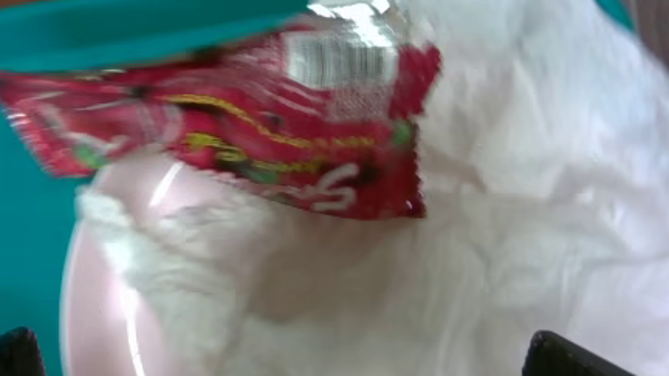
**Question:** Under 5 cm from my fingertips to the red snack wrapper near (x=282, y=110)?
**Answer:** no

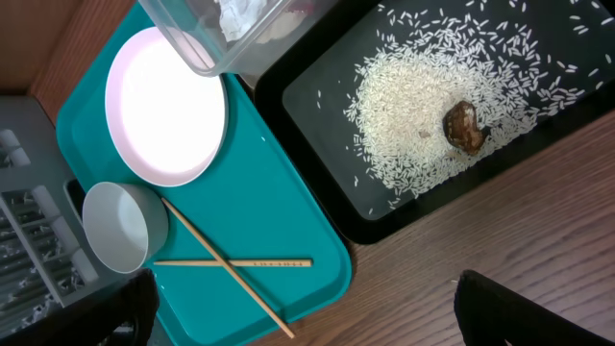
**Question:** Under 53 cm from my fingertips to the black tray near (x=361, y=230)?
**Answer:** yes

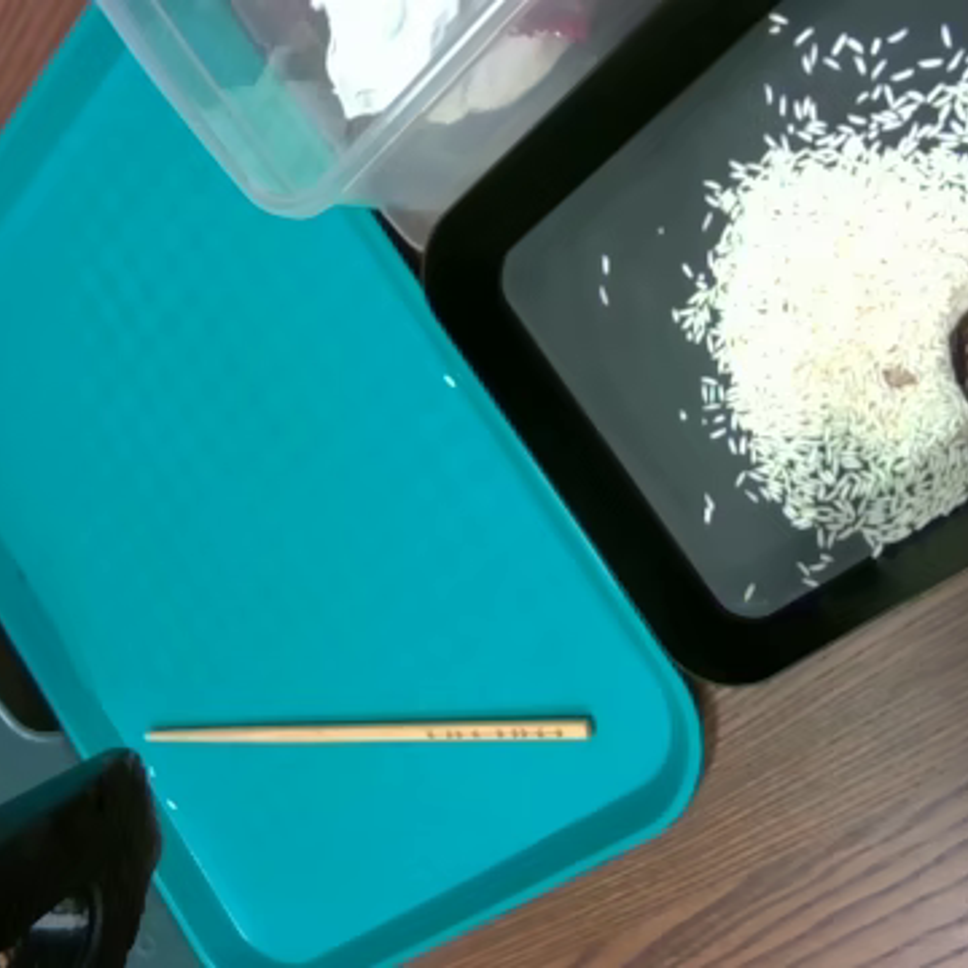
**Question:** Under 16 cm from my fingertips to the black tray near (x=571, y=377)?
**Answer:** no

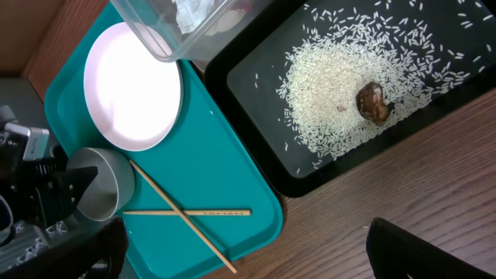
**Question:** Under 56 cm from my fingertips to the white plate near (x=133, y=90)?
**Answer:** yes

